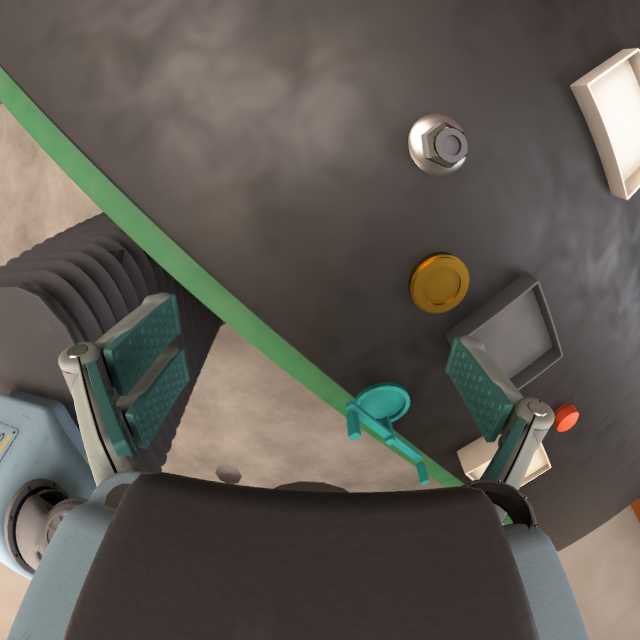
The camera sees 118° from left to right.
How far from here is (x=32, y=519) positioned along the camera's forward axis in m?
0.156

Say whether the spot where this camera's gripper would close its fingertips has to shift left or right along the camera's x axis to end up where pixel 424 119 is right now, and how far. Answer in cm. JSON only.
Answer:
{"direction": "right", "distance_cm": 8.1}

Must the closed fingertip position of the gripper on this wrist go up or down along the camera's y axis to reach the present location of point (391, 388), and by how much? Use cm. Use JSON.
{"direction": "down", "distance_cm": 6.3}

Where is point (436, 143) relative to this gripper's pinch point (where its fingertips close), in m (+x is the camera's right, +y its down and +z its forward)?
(0.084, -0.136, 0.052)

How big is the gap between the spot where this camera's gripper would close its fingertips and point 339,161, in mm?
159

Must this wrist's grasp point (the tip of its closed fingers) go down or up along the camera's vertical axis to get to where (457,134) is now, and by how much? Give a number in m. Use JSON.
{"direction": "up", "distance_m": 0.144}

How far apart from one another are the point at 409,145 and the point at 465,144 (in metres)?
0.044

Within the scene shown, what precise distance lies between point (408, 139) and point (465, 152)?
0.045 m

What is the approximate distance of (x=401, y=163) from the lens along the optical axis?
218 millimetres

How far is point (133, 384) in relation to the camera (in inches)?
3.60

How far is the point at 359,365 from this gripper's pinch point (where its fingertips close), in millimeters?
195

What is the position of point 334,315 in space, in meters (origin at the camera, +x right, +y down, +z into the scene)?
(0.013, -0.004, 0.288)

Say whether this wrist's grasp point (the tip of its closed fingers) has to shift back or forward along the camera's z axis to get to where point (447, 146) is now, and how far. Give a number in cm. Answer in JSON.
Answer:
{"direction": "forward", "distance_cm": 5.7}

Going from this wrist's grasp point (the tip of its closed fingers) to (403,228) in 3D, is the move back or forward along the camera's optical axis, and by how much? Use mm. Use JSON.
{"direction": "forward", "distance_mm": 114}

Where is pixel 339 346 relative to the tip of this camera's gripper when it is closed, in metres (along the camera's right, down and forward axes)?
(0.021, 0.014, 0.174)

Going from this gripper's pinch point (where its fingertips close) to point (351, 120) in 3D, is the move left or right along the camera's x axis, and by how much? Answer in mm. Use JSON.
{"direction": "right", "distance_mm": 25}

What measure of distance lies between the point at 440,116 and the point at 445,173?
47 mm

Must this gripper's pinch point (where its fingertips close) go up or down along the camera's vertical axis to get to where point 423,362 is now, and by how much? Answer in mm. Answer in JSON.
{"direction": "down", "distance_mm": 34}

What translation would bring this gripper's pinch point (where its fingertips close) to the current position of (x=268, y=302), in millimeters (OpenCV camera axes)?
(-45, -28, 147)

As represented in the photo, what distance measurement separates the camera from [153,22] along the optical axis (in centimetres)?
14.2
